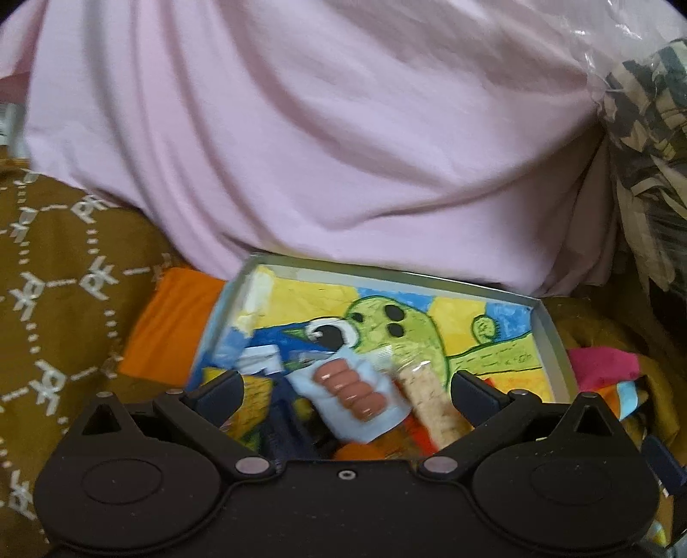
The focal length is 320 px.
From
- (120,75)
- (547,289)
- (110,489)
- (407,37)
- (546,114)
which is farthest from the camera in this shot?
(547,289)

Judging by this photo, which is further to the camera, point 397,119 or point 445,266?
point 445,266

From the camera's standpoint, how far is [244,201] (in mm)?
295

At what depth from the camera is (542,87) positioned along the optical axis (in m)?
0.287

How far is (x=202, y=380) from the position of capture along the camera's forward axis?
0.728ft

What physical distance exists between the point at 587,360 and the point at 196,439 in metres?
0.357

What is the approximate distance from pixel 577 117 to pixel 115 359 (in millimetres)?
568

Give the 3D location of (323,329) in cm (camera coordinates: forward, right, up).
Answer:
(31.6, -2.3, -3.3)

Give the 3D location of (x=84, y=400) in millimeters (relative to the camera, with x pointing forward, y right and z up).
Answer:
(175, -201, -79)

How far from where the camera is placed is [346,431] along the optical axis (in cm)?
21.5

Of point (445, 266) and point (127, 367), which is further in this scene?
point (445, 266)

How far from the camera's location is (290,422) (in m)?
0.217

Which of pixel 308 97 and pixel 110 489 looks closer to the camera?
pixel 110 489

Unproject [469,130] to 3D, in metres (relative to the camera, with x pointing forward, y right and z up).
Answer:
(0.303, 0.136, 0.184)

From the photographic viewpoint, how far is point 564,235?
1.255 ft

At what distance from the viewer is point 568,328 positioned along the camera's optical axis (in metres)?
0.317

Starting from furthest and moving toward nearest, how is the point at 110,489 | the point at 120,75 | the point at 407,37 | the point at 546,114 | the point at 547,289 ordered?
the point at 547,289 → the point at 546,114 → the point at 407,37 → the point at 120,75 → the point at 110,489

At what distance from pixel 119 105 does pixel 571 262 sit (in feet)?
1.908

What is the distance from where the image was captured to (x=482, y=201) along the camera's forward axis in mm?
357

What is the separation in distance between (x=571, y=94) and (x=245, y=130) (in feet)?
1.350

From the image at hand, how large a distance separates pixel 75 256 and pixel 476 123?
416mm

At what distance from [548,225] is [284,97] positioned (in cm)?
37.2

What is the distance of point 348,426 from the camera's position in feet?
0.716
